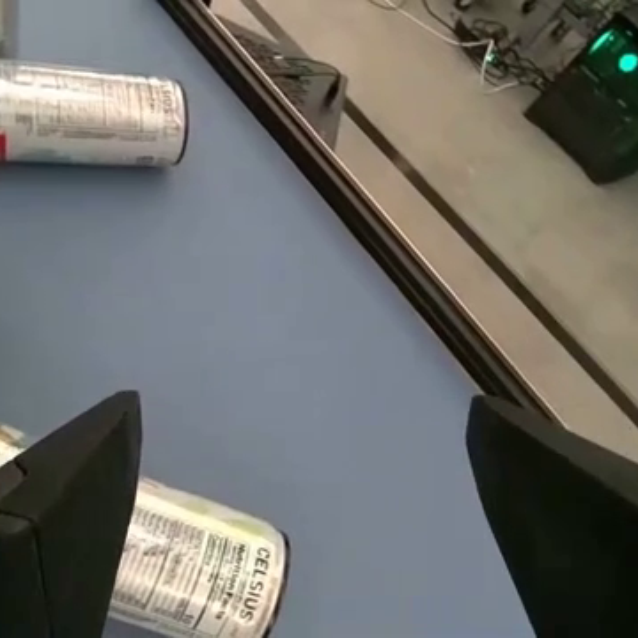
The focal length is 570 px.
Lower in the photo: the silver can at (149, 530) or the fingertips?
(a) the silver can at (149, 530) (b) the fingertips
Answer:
(a)
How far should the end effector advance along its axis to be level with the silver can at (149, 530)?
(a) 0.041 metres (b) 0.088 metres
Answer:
(b)
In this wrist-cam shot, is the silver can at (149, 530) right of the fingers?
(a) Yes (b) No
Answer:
(b)
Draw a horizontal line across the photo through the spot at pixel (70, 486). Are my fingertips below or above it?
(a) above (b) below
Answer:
(a)
